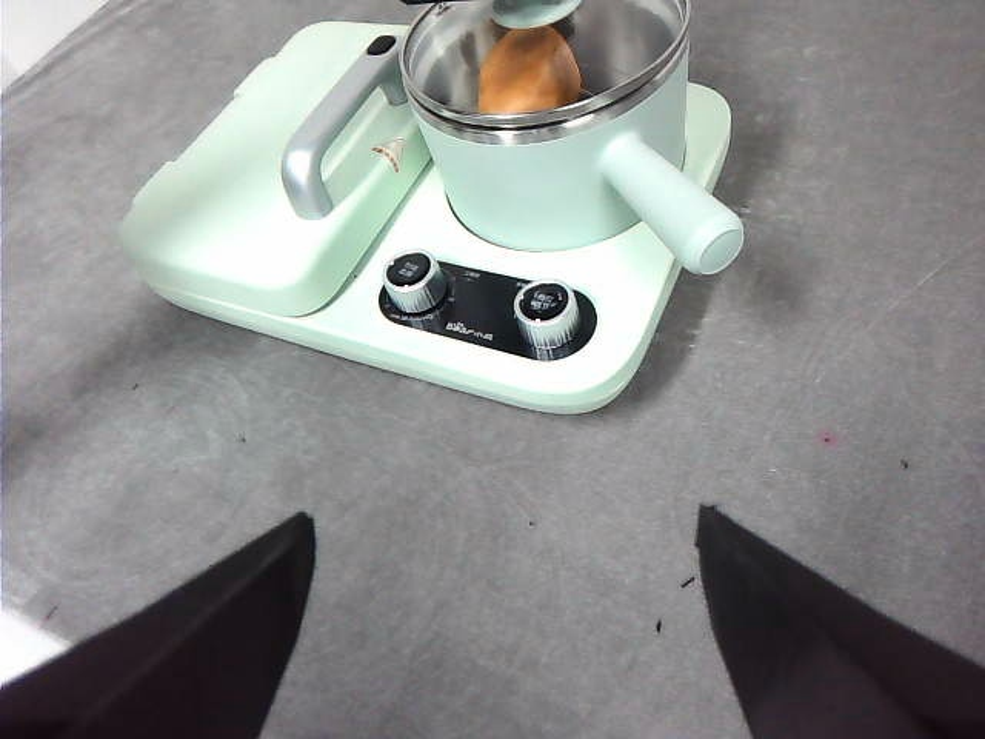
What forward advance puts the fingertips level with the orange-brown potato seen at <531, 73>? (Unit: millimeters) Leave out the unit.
297
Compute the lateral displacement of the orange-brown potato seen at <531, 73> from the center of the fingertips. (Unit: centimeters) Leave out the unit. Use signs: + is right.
1.4
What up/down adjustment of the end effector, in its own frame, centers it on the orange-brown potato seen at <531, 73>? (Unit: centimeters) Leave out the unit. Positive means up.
8.4
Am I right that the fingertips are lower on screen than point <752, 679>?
no
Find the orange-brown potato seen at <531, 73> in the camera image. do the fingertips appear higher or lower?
lower
